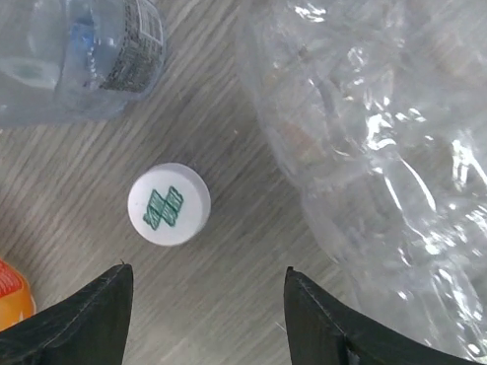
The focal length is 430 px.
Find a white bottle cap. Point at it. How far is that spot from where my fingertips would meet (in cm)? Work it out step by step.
Where the fingertips would meet: pixel (205, 280), depth ~ 14.9 cm
White bottle cap: pixel (170, 200), depth ~ 15.6 cm
Forward = object depth - fingertip depth = 15.6 - 14.9 = 0.7 cm
Right of the fingertips ~ -1.3 cm
Down from the fingertips ~ -2.8 cm
Straight-line distance = sqrt(forward**2 + right**2 + down**2) = sqrt(0.7**2 + (-1.3)**2 + (-2.8)**2) = 3.2 cm
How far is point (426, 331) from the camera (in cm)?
16.6
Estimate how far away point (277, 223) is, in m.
0.164
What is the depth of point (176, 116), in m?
0.160
